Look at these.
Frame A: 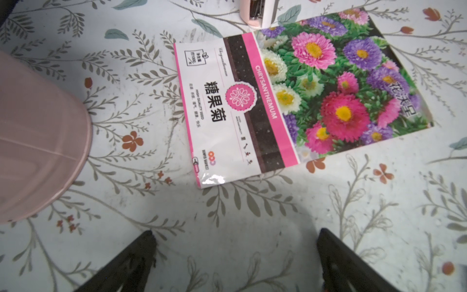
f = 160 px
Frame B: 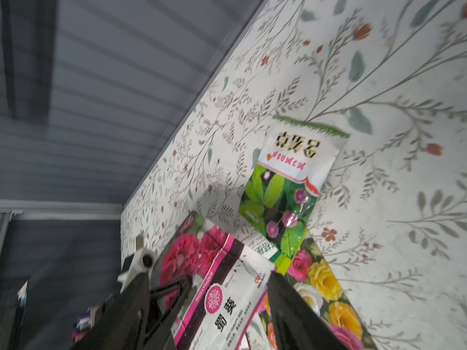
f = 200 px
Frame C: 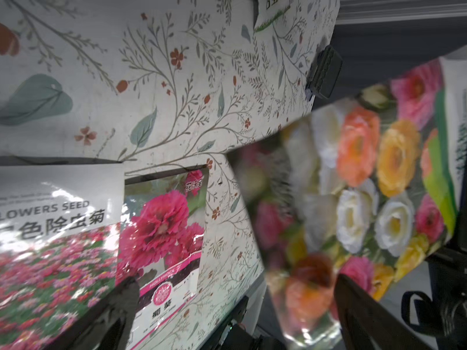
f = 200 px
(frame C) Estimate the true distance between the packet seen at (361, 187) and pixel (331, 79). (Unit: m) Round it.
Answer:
0.44
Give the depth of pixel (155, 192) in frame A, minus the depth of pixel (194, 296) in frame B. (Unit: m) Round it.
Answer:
-0.10
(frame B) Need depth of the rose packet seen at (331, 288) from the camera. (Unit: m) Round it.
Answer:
0.22
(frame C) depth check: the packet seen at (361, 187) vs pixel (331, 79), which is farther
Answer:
pixel (331, 79)
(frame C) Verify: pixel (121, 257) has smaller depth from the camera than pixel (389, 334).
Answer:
No.
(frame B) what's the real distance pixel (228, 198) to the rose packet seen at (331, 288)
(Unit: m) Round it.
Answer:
0.18
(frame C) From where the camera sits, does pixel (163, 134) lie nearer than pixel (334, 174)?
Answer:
No.
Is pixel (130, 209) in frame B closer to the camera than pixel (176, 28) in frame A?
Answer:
No.
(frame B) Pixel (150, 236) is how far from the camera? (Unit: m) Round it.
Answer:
0.55
